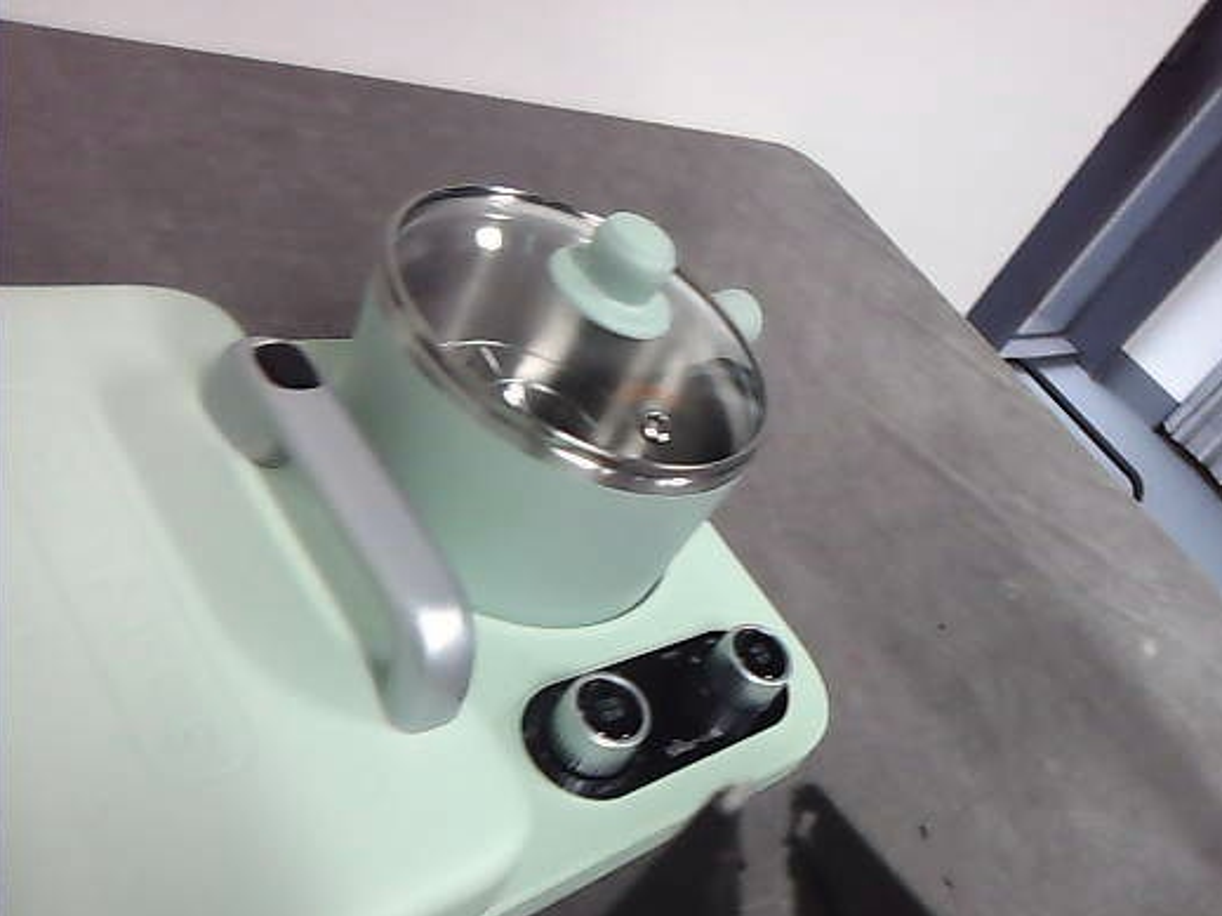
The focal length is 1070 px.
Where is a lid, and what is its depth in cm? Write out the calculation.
Position in the image: (547, 312)
Edges: (388, 247), (763, 412)
Size in the image = sqrt((763 - 388)^2 + (412 - 247)^2) = 410 px
Physical size ≈ 15.4 cm
Depth = focal length * physical size / size in the image = 1070 * 15.4 / 410 = 40.2 cm
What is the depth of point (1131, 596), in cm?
82.5
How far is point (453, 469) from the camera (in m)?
0.36
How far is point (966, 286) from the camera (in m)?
1.62
